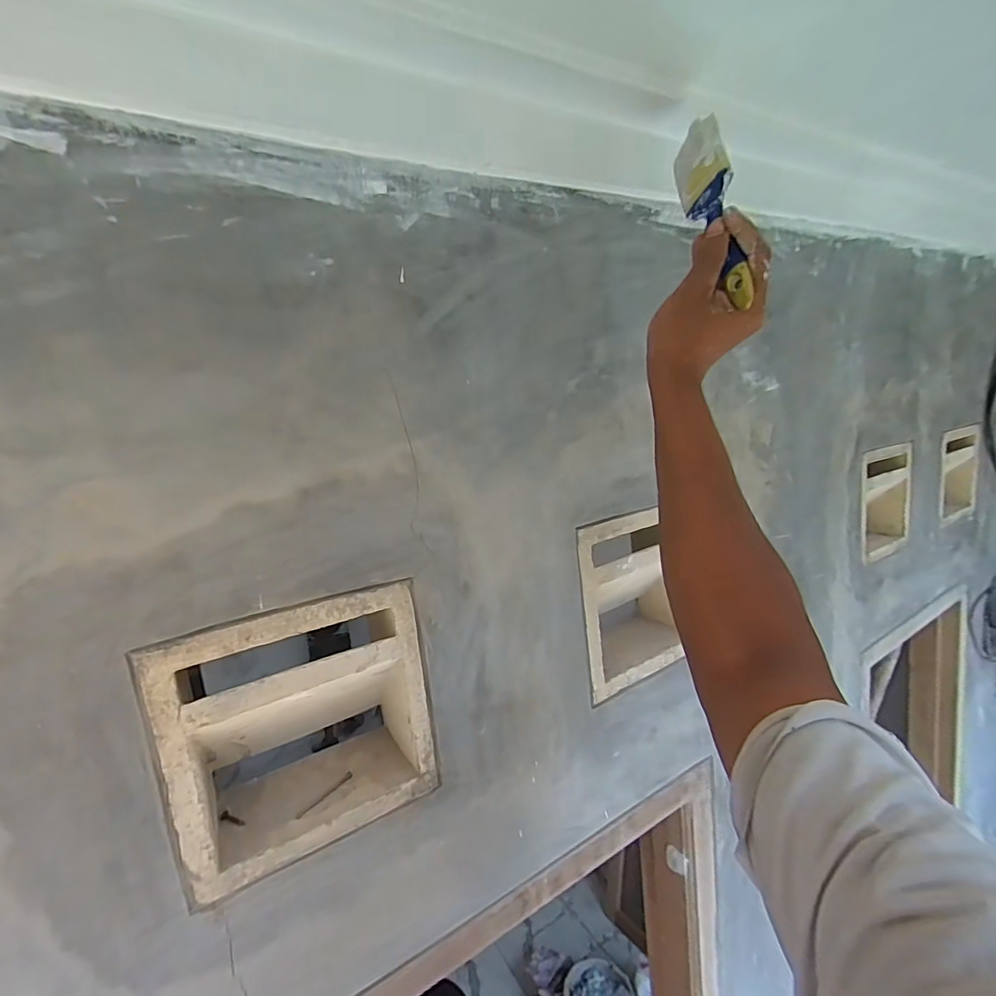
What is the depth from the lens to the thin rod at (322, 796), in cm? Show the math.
Opposite edges: (296, 819), (352, 772)
Real span across the line of sight ≈ 6.4 cm
Apparent span = √((352 − 296)² + (819 − 772)²) = 73 px
Focal length ≈ 500 px
Depth = focal length × real span ÷ apparent span = 500 × 6.4 ÷ 73 = 43.8 cm
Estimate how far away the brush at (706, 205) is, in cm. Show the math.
Opposite edges: (698, 117), (737, 310)
Real span across the line of sight ≈ 16.4 cm
Apparent span = √((737 − 698)² + (310 − 117)²) = 197 px
Depth = focal length × real span ÷ apparent span = 500 × 16.4 ÷ 197 = 41.6 cm
